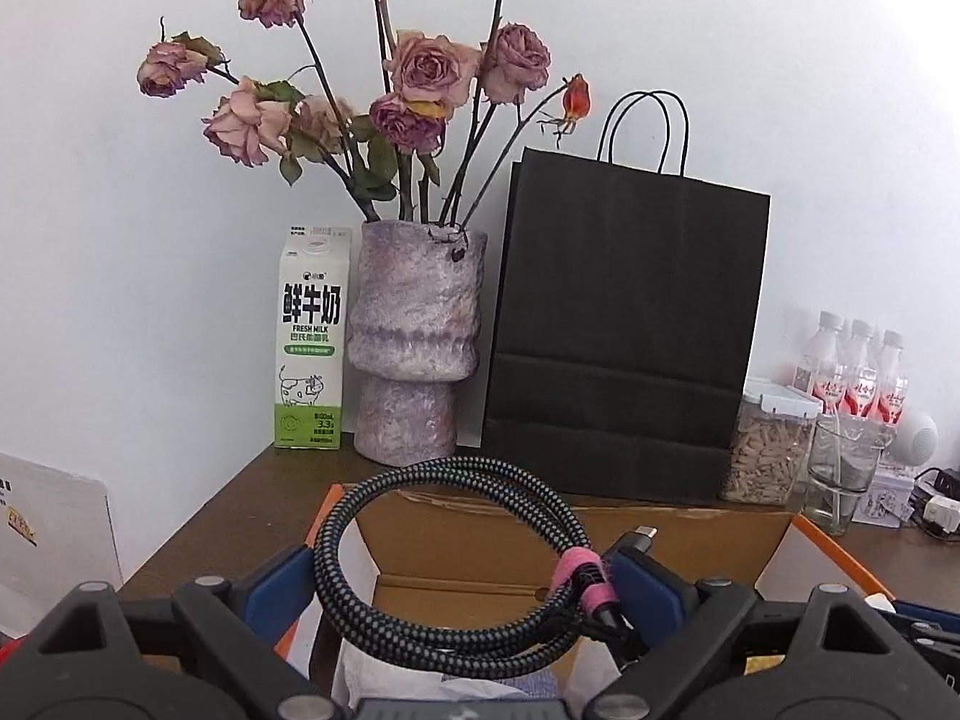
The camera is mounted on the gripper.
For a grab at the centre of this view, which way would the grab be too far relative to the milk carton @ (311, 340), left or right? Right
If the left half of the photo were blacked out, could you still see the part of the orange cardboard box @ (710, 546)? Yes
